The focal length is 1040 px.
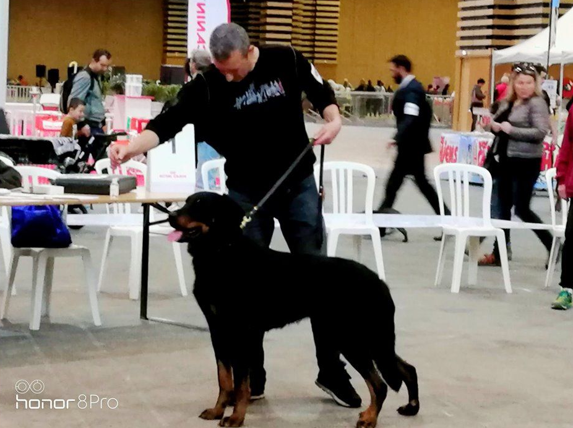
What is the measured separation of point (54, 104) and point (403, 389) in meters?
11.9

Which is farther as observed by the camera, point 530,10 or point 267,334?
point 530,10

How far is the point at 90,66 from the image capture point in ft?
34.8

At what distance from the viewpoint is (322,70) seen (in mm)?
34470

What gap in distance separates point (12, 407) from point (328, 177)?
11.0m

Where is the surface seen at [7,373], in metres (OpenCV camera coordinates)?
(-1.23, 0.70, 4.59)

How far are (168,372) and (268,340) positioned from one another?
0.86 metres

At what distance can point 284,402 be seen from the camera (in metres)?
4.35

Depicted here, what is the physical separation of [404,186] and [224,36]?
1028 cm

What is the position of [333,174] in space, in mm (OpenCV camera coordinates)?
(311, -266, 6937)

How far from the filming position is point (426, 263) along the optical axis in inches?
323

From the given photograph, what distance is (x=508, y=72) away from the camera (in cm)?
1791

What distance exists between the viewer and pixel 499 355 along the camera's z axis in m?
5.30

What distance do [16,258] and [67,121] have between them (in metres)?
4.70

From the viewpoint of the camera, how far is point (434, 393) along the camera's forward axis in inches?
180

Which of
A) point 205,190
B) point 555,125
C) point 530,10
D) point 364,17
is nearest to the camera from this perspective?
point 205,190

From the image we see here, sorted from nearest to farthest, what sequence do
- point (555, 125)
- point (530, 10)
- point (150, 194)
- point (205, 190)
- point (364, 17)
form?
point (150, 194), point (205, 190), point (555, 125), point (530, 10), point (364, 17)

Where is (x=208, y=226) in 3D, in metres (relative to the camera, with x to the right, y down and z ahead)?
(-0.29, 0.05, 3.85)

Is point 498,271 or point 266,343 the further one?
point 498,271

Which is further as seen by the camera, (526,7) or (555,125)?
(526,7)

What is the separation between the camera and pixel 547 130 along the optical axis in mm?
7816

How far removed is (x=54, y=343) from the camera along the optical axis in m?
5.19

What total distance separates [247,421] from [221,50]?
1.45 m
